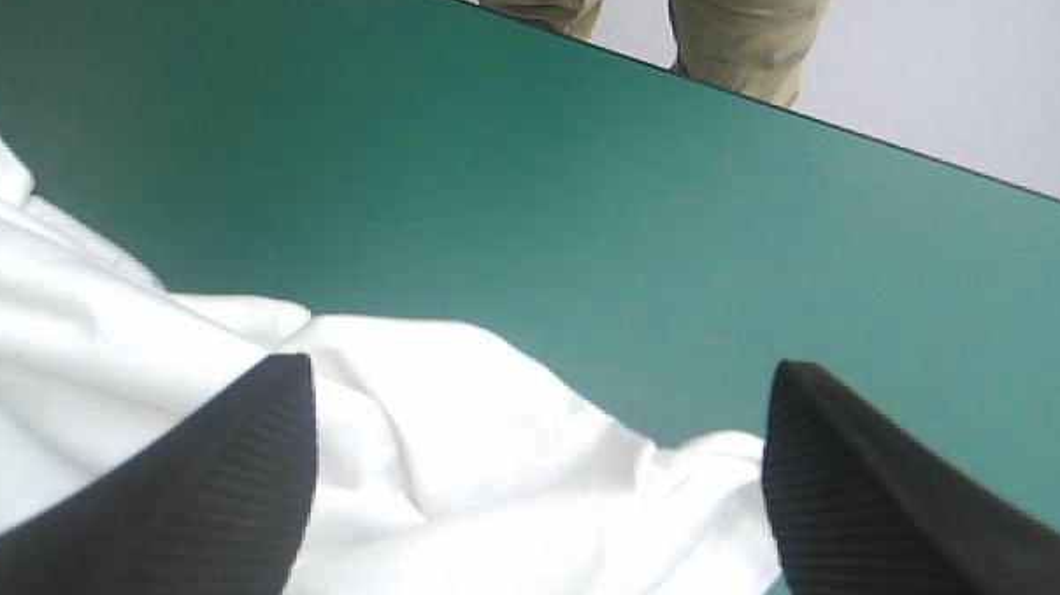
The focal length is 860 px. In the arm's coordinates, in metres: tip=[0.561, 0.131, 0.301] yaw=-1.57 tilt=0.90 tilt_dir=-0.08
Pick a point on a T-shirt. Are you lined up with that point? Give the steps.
T-shirt: pixel (467, 515)
Going straight down, the gripper lands at: (471, 579)
Error right in the picture ≈ -0.003 m
Error up in the picture ≈ 0.019 m
Picture right, in the arm's axes = (cos(yaw), sin(yaw)) = (cos(-1.57), sin(-1.57)) = (0.001, -1.000)
Picture up, in the arm's axes = (-sin(yaw), cos(yaw)) = (1.000, 0.001)
Move = error right · picture right + error up · picture up = -0.003 · (0.001, -1.000) + 0.019 · (1.000, 0.001) = (0.019, 0.003) m
New position = tip + move = (0.561, 0.131) + (0.019, 0.003) = (0.580, 0.134) m
Length of the move = √(0.019² + 0.003²) = 0.019 m
Lined up (within 0.02 m)? 0.019 < 0.02, so yes
